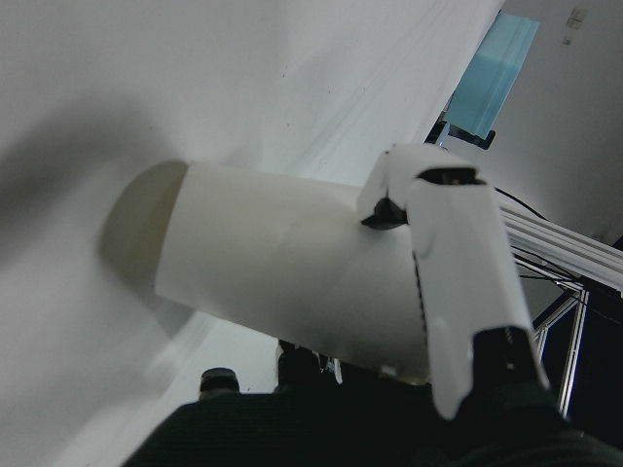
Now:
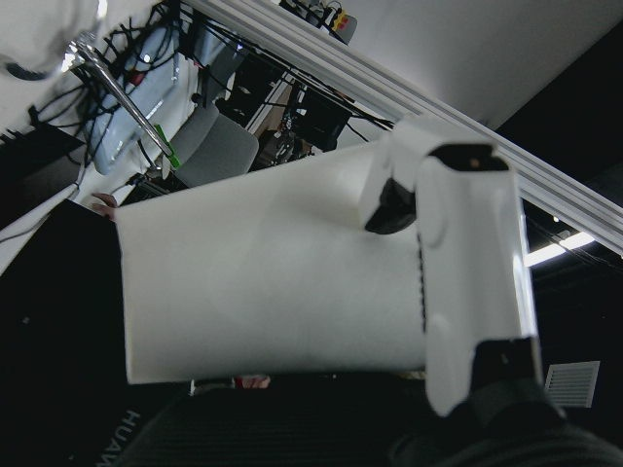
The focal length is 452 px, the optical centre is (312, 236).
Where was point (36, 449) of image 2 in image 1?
out of view
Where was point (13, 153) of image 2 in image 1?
hidden
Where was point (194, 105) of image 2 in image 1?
hidden
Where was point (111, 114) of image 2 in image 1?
hidden
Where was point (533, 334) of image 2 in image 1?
on the gripper
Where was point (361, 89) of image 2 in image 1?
[586, 264]
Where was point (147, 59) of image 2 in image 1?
hidden
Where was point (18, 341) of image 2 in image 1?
out of view
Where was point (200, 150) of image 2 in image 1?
hidden
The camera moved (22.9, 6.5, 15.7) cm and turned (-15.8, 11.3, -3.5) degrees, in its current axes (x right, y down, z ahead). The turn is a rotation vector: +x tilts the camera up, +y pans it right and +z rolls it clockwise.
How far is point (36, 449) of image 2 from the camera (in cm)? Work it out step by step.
Same point in image 1: out of view, so can't triangulate
Depth ≈ 56.9 cm
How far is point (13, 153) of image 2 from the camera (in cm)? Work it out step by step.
Same point in image 1: hidden, so can't triangulate
Depth ≈ 61.5 cm
